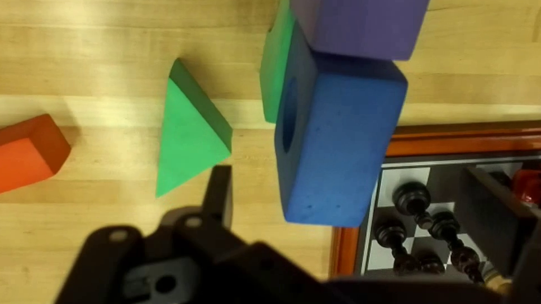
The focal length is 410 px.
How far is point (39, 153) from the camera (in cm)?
28.9
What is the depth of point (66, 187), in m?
0.352
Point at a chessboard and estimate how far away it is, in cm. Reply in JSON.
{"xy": [498, 137], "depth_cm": 33.5}
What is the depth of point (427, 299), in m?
0.089
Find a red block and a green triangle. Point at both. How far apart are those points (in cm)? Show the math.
Red block: at (1, 164), depth ≈ 29.1 cm
Green triangle: at (189, 142), depth ≈ 29.1 cm
Offset in the image plane ≈ 13.4 cm
Depth offset = 29.1 - 29.1 = 0.0 cm
Straight-line distance = √(offset in the image plane² + depth offset²) = √(13.4² + 0.0²) = 13.4 cm
